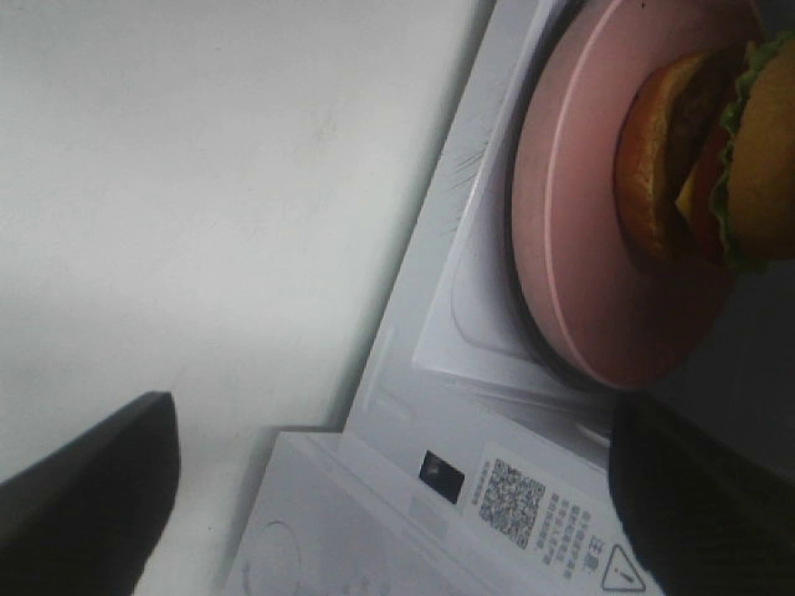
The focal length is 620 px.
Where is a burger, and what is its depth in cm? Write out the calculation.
Position in the image: (704, 154)
Endpoints: (704, 52), (704, 257)
Size in pixels = 257 − 52 = 205 px
True size ≈ 10.0 cm
Depth = focal length × true size ÷ size in pixels = 620 × 10.0 ÷ 205 = 30.2 cm
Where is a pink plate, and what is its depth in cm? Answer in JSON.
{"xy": [625, 317], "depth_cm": 33.7}
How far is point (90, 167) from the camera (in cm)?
21.9
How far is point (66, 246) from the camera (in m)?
0.22
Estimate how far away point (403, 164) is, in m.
0.30
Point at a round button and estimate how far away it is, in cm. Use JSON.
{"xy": [271, 568], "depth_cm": 26.0}
